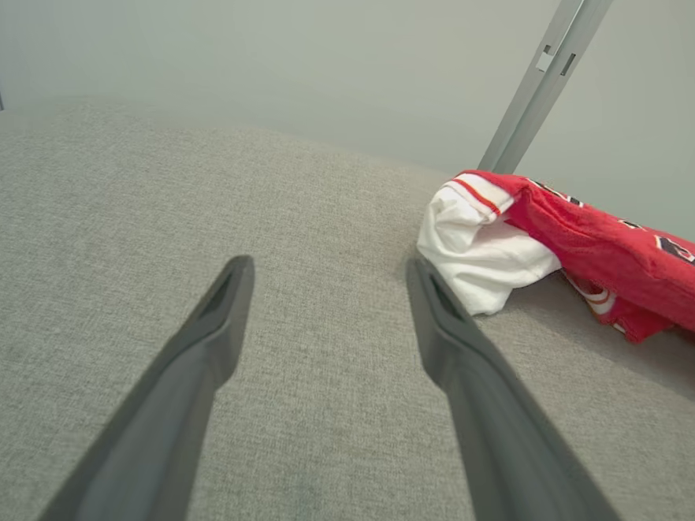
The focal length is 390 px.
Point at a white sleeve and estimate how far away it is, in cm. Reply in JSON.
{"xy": [484, 253], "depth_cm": 23.5}
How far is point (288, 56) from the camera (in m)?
0.657
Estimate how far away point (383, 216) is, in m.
0.319
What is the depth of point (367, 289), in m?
0.246
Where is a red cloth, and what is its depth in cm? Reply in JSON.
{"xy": [677, 284], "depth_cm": 21.0}
